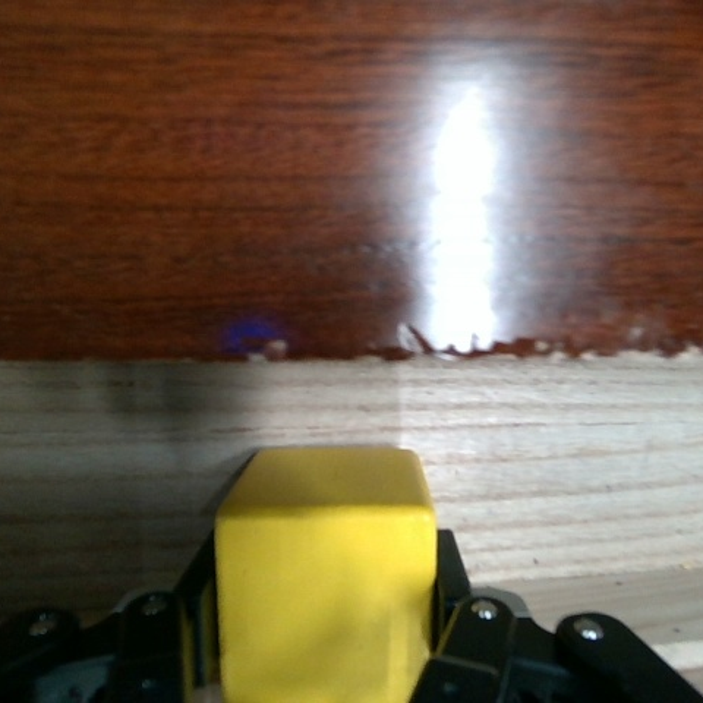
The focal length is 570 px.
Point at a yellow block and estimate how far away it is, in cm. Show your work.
Location: (327, 527)
Edge pixels: (217, 574), (434, 574)
Apparent span = 434 - 217 = 217 px
Physical span ≈ 4.9 cm
Distance = focal length × physical span / apparent span = 570 × 4.9 / 217 = 12.9 cm
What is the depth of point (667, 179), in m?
0.10
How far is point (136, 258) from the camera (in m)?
0.09
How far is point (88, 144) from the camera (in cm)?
8.4
